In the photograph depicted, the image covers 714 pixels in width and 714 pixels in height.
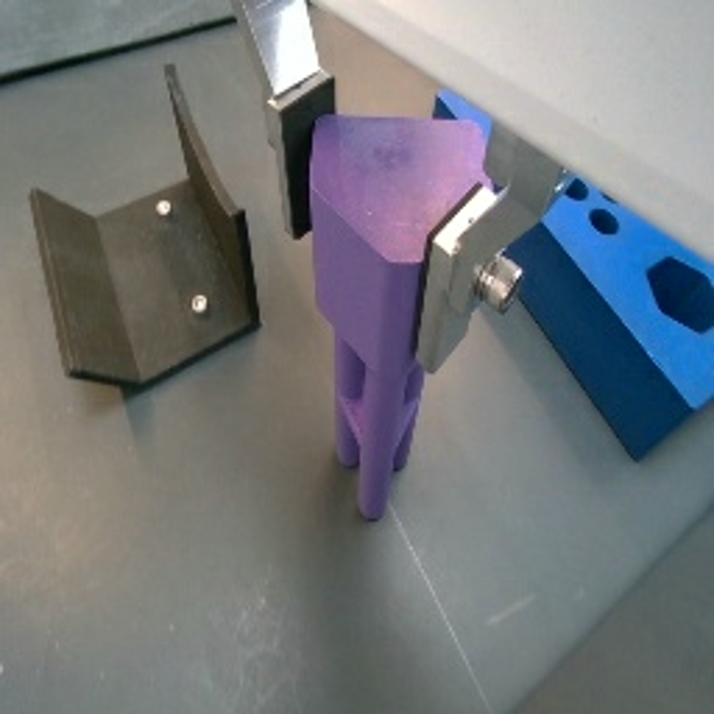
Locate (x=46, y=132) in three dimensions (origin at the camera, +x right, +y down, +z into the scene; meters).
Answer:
(-0.250, -0.139, 0.355)

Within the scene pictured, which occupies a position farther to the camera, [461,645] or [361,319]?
[461,645]

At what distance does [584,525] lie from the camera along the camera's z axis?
239 mm

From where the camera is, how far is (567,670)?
19.8 centimetres

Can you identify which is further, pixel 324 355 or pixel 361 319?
pixel 324 355

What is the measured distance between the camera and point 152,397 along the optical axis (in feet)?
0.847

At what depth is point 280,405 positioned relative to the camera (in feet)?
0.855

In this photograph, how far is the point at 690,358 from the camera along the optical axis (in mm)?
229

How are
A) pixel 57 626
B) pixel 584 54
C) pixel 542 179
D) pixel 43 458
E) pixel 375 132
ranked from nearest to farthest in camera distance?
pixel 584 54 → pixel 542 179 → pixel 375 132 → pixel 57 626 → pixel 43 458

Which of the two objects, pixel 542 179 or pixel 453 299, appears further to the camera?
pixel 453 299

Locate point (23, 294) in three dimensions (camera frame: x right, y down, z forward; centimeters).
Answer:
(-21.5, -3.1, 28.5)

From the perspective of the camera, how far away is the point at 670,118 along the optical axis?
0.056m

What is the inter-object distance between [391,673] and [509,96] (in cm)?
19.6

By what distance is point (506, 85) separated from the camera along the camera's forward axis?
72 millimetres

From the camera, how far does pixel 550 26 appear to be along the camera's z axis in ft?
0.208

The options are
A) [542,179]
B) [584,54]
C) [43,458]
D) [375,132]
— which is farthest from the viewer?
[43,458]

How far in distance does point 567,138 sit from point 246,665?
20.7cm

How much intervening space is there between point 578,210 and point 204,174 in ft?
0.764

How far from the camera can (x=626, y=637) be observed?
0.661 feet

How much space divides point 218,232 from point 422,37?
0.223 m

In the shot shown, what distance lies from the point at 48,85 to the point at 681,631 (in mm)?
535

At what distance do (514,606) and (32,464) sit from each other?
0.264m

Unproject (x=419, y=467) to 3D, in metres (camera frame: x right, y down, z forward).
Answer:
(0.040, 0.047, 0.248)
